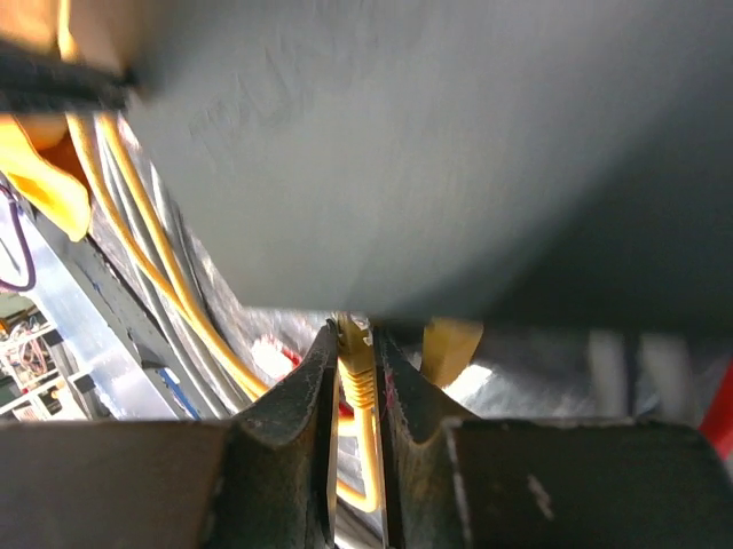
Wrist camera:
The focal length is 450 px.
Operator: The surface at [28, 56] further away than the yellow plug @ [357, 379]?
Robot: No
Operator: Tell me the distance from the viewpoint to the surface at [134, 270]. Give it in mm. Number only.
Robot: 311
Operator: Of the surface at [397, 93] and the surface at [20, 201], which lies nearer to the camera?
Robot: surface at [397, 93]
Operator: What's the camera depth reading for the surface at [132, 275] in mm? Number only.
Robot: 326
